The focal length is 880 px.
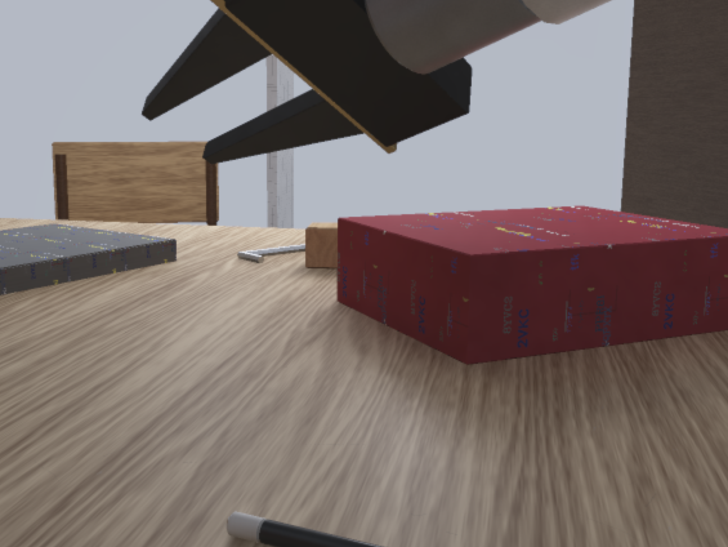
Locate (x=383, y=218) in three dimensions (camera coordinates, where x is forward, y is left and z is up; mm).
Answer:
(610, -13, 38)

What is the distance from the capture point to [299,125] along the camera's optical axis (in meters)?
0.452

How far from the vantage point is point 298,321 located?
566 mm

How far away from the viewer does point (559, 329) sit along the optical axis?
0.501 m

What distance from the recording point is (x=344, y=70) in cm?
40.0

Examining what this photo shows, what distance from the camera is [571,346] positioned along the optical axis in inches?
19.94

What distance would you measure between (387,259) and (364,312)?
5.2 cm

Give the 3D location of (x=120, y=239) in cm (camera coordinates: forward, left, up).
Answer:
(76.8, 21.5, 3.0)

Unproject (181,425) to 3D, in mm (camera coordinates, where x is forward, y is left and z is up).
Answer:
(381, 80, -66)

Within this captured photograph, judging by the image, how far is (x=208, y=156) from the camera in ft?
1.594

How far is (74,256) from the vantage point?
0.682 m

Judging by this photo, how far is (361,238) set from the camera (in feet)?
1.909

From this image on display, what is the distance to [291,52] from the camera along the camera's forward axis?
1.292 ft
